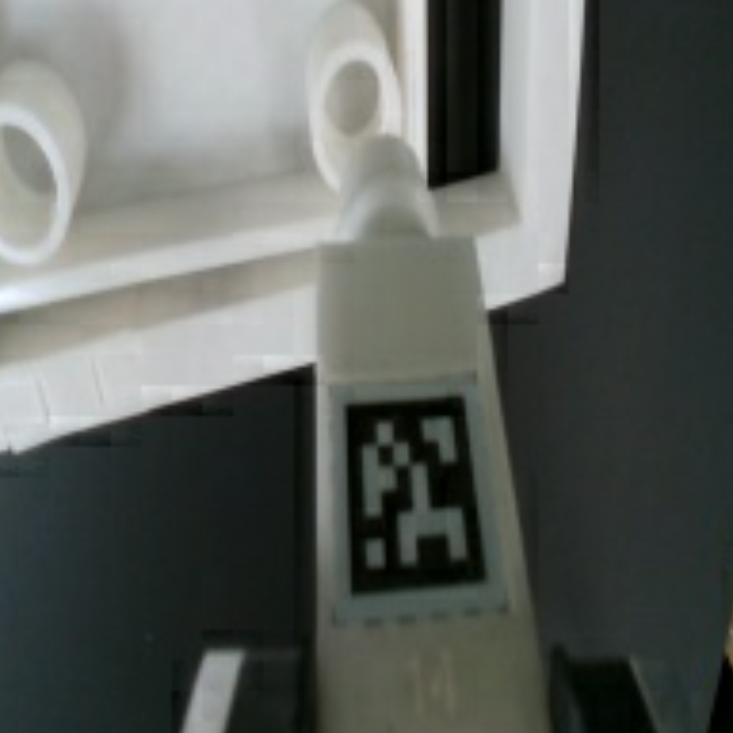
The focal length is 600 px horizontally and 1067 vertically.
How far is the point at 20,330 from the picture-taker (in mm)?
236

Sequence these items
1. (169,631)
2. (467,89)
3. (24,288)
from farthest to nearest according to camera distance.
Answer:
(169,631), (467,89), (24,288)

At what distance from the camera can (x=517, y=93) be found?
9.25 inches

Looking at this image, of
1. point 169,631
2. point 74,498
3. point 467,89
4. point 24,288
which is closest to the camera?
point 24,288

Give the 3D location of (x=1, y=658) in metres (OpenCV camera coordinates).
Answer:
(-0.180, 0.081, 0.305)

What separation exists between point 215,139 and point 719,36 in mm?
217

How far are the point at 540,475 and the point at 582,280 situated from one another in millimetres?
68

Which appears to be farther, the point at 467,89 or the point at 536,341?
the point at 536,341

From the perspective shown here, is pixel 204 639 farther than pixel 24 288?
Yes

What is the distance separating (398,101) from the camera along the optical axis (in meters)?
0.218

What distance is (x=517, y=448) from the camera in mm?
316

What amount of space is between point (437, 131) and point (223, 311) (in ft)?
0.320

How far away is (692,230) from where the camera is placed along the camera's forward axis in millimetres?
291

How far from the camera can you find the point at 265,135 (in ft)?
0.790

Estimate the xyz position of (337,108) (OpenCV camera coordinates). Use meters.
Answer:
(-0.011, -0.057, 0.240)

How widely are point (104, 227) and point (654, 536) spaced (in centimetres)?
30.9

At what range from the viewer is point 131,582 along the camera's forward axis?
30.3 centimetres

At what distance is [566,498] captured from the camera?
0.333 meters

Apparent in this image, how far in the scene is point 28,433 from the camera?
235mm

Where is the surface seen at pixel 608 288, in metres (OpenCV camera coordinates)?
(0.119, -0.022, 0.293)

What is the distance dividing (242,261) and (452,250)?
145 millimetres

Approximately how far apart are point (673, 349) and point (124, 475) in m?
0.277

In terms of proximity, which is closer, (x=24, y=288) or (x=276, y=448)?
(x=24, y=288)
